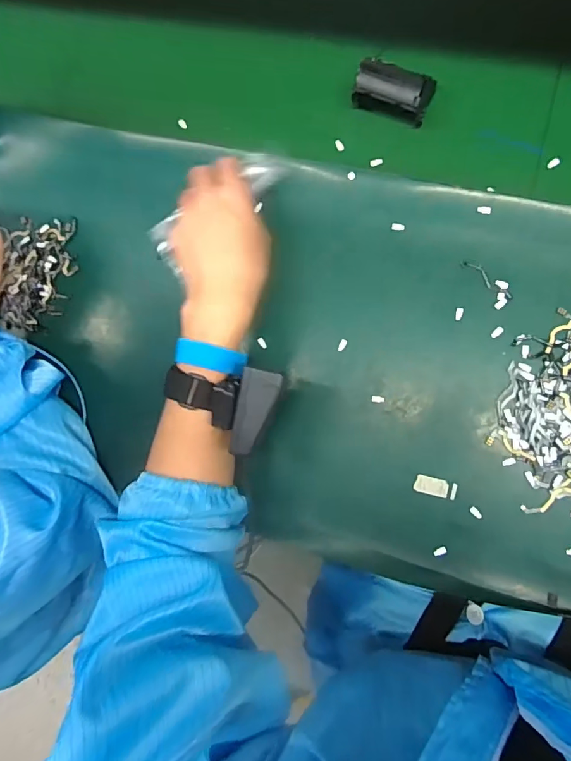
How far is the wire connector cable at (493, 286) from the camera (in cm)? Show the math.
Edge pixels: (467, 261), (502, 308)
Actual span ≈ 5.3 cm
Span in pixels = sqrt((502 - 467)^2 + (308 - 261)^2) = 59 px
Focal length ≈ 460 px
Depth = focal length * actual span / span in pixels = 460 * 5.3 / 59 = 41.3 cm
